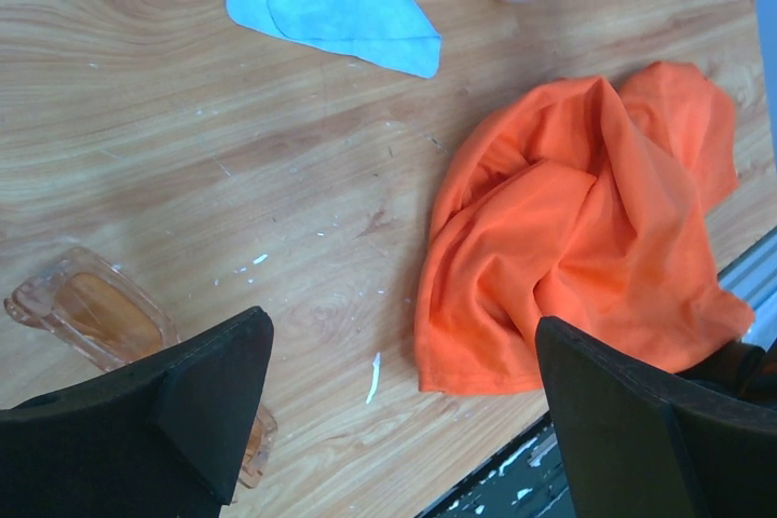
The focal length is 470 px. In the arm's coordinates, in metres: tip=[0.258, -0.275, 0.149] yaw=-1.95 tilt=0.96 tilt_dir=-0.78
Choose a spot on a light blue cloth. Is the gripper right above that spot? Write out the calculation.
Light blue cloth: at (380, 31)
Where the gripper would land: (286, 290)
Offset right in the picture ≈ 0.054 m
Offset up in the picture ≈ 0.159 m
Picture right, in the arm's axes = (cos(yaw), sin(yaw)) = (cos(-1.95), sin(-1.95)) = (-0.370, -0.929)
Picture up, in the arm's axes = (-sin(yaw), cos(yaw)) = (0.929, -0.370)
Move = offset right · picture right + offset up · picture up = 0.054 · (-0.370, -0.929) + 0.159 · (0.929, -0.370) = (0.128, -0.109) m
Goal = tip + move = (0.258, -0.275) + (0.128, -0.109) = (0.386, -0.384) m
Distance to move = √(0.128² + (-0.109)²) = 0.168 m
Lined up (within 0.02 m)? 0.168 ≥ 0.02, so no
